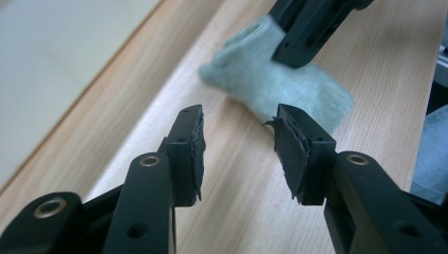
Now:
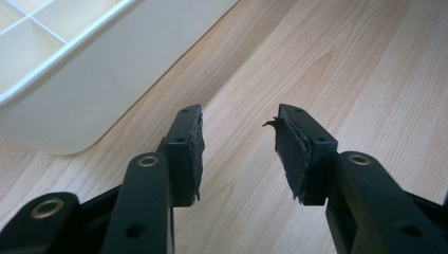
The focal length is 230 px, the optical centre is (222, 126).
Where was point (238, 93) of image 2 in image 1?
[159, 124]
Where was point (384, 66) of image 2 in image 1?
[330, 63]
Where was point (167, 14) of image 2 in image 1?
[21, 53]
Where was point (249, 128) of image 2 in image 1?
hidden
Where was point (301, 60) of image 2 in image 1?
hidden
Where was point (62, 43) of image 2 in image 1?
out of view
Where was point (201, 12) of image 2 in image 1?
[92, 35]
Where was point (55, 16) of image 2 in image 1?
out of view
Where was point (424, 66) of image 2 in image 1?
[374, 57]
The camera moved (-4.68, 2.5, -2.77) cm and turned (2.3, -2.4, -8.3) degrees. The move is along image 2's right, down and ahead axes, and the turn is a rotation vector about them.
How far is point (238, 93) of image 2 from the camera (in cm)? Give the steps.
Match in image 1: (159, 124)
Lens distortion: small
Corrected for the turn = (159, 124) rotated by (-2.3, 2.4, 8.3) degrees = (170, 125)
Parallax in x = 170 − 238 = -68 px
Pixels from centre = 170 − 222 = -52 px
Depth = (focal length × move right − pixels from centre × move ahead) ÷ parallax = (230 × (-4.68) − (-52) × (-2.77)) ÷ (-68) = (-1076.4 − 144.04) ÷ (-68) = -1220.44 ÷ (-68) = 17.9 cm
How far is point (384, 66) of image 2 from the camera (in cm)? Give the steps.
Match in image 1: (330, 63)
Lens distortion: small
Corrected for the turn = (330, 63) rotated by (-2.3, 2.4, 8.3) degrees = (348, 89)
Parallax in x = 348 − 384 = -36 px
Pixels from centre = 348 − 222 = 126 px
Depth = (focal length × move right − pixels from centre × move ahead) ÷ parallax = (230 × (-4.68) − 126 × (-2.77)) ÷ (-36) = (-1076.4 − (-349.02)) ÷ (-36) = -727.38 ÷ (-36) = 20.2 cm
